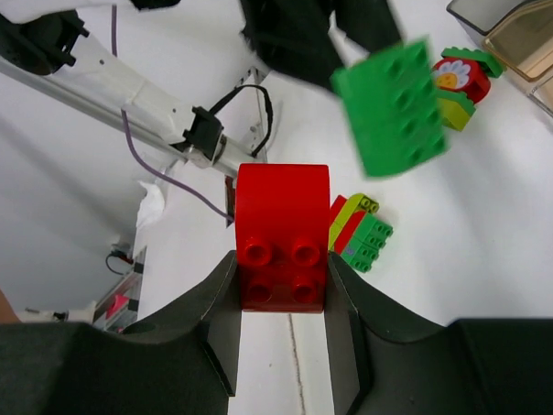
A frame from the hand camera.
[request] In this picture, how far from the camera is the spot at (126, 280)?
[reply] Approximately 100.4 cm
[request] What distance is the spot at (61, 306) from the camera at?
[reply] Approximately 158.3 cm
[request] Is the spot at (426, 84) or is the spot at (151, 234) the farther one from the camera?
[reply] The spot at (151, 234)
[request] Is the spot at (456, 16) nearer than 59 cm to the camera or not? True or false?
[reply] True
[request] Which of these two is further from the camera: the spot at (72, 242), the spot at (503, 6)?
[reply] The spot at (72, 242)
